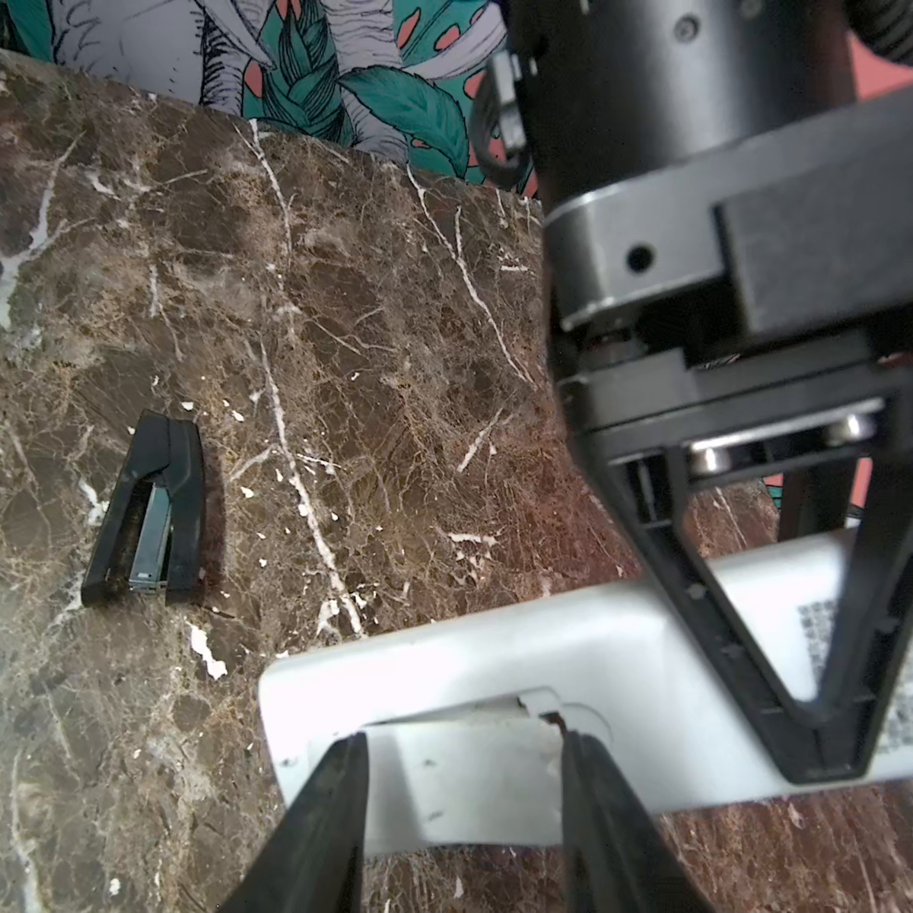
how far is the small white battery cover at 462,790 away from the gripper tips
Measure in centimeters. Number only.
3
